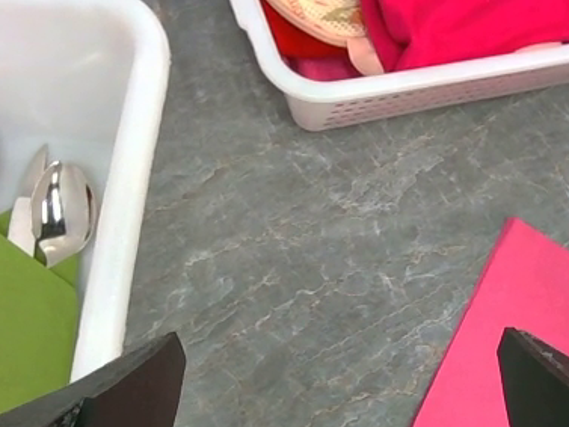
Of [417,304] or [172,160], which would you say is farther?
[172,160]

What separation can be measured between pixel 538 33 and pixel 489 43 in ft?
0.145

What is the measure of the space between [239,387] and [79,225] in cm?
14.8

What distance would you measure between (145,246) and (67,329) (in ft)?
0.260

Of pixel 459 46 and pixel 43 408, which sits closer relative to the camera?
pixel 43 408

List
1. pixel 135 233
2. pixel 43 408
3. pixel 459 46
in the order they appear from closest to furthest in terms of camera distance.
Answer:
pixel 43 408 → pixel 135 233 → pixel 459 46

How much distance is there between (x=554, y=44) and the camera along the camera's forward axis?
16.15 inches

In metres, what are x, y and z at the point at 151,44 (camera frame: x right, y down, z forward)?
(-0.071, -0.090, 0.339)

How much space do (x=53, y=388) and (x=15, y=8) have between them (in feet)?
0.714

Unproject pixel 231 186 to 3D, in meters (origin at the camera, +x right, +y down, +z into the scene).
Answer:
(-0.038, -0.019, 0.449)

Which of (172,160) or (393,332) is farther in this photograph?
(172,160)

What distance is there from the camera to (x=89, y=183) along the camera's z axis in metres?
0.437

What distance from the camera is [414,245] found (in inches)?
17.35

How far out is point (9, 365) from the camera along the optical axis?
0.357 metres

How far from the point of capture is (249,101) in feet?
1.580

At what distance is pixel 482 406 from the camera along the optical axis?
39.1 cm

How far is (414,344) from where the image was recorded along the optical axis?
1.339 feet

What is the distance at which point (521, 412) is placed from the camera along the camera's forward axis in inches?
4.99

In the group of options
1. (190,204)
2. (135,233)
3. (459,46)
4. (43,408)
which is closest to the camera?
(43,408)

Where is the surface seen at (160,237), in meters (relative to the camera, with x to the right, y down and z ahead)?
(-0.086, 0.018, 0.428)

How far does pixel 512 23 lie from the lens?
390mm

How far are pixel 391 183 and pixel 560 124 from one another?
16.9cm

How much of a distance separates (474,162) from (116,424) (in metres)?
0.421
